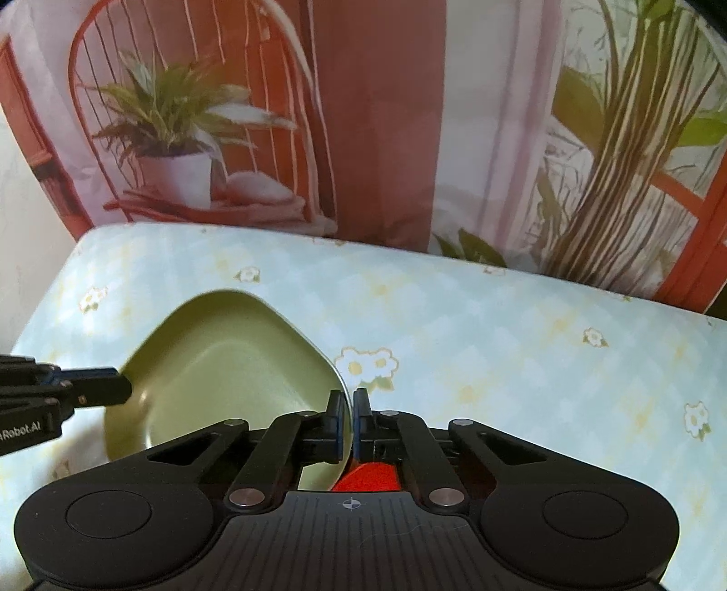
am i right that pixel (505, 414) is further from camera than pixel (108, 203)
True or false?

false

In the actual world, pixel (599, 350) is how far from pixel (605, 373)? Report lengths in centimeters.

approximately 2.3 cm

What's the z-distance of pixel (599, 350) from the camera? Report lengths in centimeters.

approximately 22.7 cm

